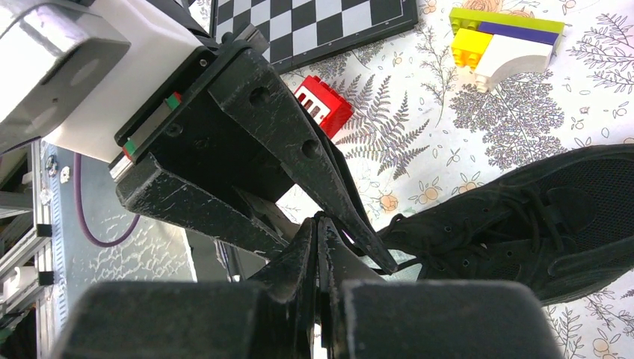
Query: How far does the TCP still need to travel forward to reach the level of the all-black low-top sneaker near <535, 229> (centimeters)?
Result: roughly 2.9 cm
Query: You're trying to reach the all-black low-top sneaker near <535, 229>. Move left or right?
Result: right
